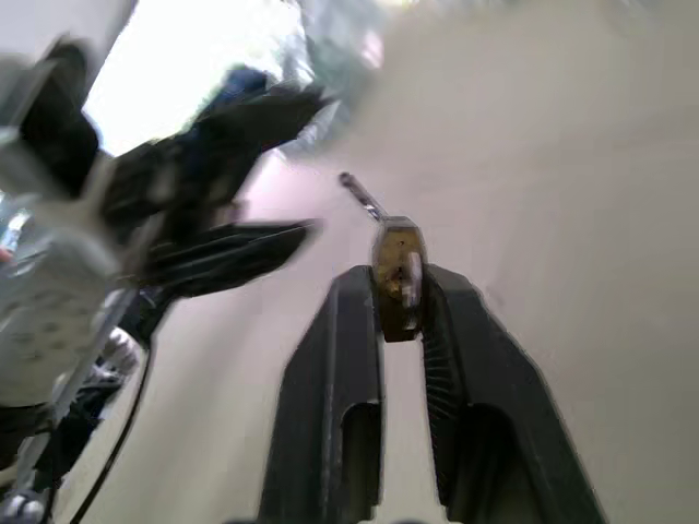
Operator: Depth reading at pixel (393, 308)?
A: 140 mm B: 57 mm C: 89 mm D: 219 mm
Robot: C
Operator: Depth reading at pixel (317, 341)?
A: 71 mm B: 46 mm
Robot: A
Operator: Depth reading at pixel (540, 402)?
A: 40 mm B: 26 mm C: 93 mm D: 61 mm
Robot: D
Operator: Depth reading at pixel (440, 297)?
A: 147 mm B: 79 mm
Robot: B
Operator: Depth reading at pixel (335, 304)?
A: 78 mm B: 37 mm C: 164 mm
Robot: A
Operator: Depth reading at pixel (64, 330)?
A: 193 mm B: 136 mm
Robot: A
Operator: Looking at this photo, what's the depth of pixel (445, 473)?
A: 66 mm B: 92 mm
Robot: A
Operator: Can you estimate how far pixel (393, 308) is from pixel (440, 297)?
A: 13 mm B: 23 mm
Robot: A
